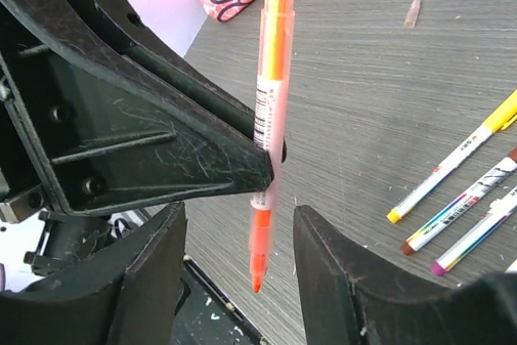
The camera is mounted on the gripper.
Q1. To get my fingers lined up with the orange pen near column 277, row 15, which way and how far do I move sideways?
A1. I'd say 0.012 m to the right.

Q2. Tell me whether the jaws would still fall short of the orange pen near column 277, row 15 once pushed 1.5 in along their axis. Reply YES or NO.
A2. NO

